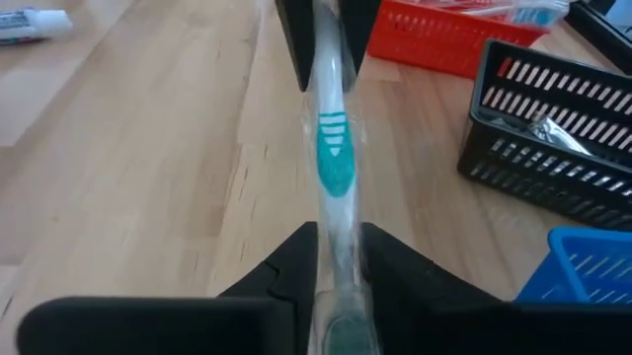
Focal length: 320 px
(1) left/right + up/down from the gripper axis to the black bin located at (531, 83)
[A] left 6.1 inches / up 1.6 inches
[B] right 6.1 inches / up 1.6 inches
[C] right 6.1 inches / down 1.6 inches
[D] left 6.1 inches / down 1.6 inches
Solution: B
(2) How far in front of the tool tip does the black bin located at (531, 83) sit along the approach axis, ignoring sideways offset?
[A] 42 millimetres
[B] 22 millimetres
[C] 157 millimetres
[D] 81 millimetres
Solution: C
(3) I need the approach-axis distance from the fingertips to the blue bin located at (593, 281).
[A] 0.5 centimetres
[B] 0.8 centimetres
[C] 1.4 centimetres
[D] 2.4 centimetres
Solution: D
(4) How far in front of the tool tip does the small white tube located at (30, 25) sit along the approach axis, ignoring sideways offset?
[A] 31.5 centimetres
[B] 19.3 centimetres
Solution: B
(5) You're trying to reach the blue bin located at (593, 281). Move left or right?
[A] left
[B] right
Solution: B
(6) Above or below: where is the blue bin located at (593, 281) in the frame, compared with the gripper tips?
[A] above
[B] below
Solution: B
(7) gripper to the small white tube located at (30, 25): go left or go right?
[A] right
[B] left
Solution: B
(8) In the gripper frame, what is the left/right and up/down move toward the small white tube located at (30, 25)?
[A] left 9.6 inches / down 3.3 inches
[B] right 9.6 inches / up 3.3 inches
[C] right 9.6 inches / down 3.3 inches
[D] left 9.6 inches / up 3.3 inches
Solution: D
